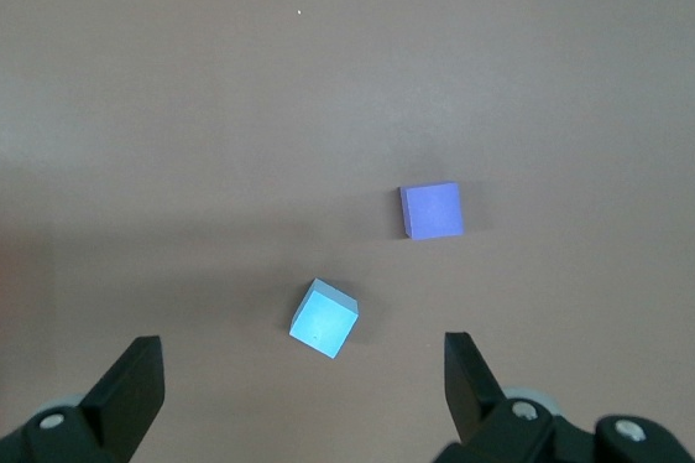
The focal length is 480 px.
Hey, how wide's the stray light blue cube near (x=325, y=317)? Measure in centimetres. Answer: Close to 6.4cm.
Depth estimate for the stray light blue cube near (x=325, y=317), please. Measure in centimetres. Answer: That's 55.0cm.
